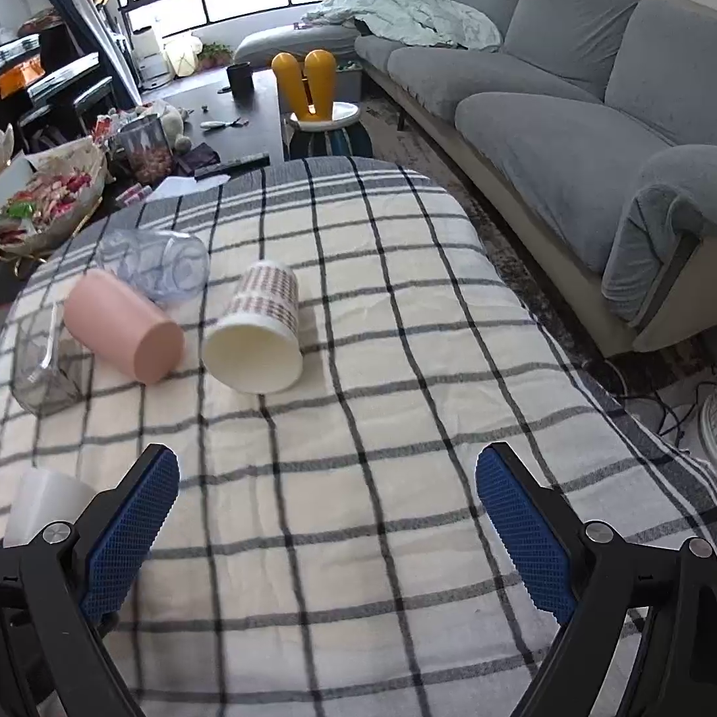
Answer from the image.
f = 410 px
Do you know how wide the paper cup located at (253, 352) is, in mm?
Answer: 62 mm, roughly.
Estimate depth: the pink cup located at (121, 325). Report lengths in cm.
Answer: I'd estimate 29.6 cm.
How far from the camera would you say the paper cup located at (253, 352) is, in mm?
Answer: Around 279 mm.
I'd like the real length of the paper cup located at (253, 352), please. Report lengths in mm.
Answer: I'd put the paper cup located at (253, 352) at 96 mm.
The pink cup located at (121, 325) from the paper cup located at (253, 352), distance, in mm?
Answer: My estimate is 116 mm.
